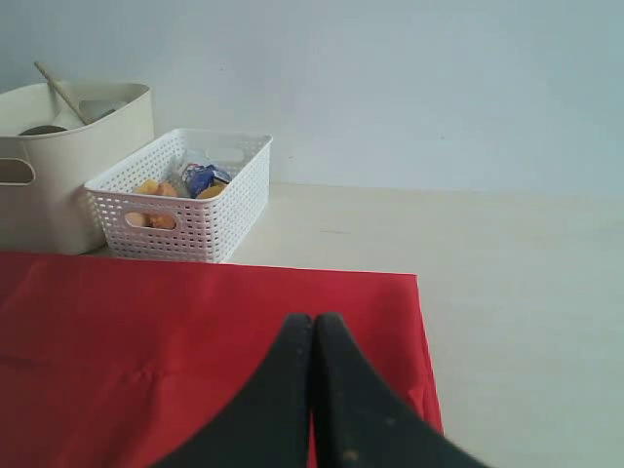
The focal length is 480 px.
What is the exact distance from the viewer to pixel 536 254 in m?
0.543

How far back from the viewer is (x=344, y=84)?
0.637 m

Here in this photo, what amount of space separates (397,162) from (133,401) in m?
0.466

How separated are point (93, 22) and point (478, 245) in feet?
1.875

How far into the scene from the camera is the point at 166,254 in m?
0.508

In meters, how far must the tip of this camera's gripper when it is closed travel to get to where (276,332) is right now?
0.298

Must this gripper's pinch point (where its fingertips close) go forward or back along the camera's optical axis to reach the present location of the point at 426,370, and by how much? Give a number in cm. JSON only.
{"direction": "forward", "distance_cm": 24.9}

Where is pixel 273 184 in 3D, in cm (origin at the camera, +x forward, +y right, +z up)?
(71.5, -5.5, 4.5)

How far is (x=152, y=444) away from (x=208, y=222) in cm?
21.4

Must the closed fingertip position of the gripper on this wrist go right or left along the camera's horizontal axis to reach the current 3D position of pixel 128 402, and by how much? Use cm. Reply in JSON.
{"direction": "left", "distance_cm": 13.2}

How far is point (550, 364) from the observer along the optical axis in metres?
0.394

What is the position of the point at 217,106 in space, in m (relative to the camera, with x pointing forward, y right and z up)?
(0.679, -0.130, 0.153)

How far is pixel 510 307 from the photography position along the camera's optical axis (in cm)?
45.8

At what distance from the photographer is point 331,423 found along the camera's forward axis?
7.4 centimetres

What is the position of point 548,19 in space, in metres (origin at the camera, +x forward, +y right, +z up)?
(0.563, 0.277, 0.228)

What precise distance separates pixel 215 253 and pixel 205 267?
2.0cm

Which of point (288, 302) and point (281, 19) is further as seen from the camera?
point (281, 19)

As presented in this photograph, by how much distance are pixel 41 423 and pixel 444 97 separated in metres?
0.549

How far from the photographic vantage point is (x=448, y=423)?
0.342 metres

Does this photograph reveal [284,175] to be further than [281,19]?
Yes

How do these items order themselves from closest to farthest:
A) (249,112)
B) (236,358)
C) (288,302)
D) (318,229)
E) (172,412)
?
1. (172,412)
2. (236,358)
3. (288,302)
4. (318,229)
5. (249,112)

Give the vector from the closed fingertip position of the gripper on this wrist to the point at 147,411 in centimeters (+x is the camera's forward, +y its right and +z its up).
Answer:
(22.0, -11.6, -10.5)

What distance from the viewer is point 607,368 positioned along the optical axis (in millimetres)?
390

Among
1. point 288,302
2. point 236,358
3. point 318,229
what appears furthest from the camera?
point 318,229

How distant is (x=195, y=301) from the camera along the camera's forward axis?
0.444 metres

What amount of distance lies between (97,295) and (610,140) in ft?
2.079

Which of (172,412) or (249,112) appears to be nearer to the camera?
(172,412)
